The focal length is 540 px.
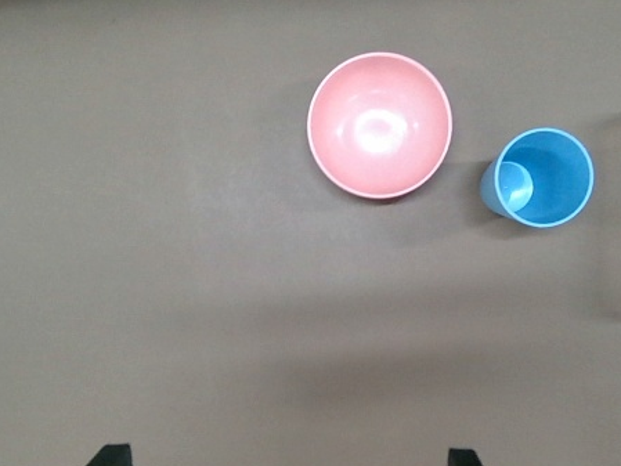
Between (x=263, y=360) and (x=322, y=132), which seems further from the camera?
(x=263, y=360)

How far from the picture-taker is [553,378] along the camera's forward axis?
0.550 meters

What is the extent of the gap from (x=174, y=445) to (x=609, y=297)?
49.2cm

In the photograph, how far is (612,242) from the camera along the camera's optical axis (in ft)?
1.796

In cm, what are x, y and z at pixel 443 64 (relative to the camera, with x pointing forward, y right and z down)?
(55.9, 13.8, -17.4)

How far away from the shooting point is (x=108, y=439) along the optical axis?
0.580 meters

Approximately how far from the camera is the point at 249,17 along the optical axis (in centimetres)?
57.2

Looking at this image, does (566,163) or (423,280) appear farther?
(423,280)

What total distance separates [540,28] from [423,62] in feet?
0.407

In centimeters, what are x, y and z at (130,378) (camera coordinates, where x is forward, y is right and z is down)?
(57.8, -19.5, 15.8)

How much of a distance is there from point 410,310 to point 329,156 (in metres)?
0.181

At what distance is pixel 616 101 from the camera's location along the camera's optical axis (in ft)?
1.795

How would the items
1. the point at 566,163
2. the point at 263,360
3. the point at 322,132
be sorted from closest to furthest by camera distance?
1. the point at 566,163
2. the point at 322,132
3. the point at 263,360

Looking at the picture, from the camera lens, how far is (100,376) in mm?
581

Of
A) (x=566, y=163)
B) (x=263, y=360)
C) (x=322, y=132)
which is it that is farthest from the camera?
(x=263, y=360)

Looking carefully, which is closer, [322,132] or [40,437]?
[322,132]

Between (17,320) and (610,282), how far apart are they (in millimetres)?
638

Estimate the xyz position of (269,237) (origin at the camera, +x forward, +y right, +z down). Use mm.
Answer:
(570, -43, 5)

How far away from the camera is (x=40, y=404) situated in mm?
585

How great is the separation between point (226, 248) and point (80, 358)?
0.659 feet

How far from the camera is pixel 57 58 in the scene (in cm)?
58.5

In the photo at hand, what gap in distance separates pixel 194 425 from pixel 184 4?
44.7 cm

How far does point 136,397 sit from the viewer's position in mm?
578
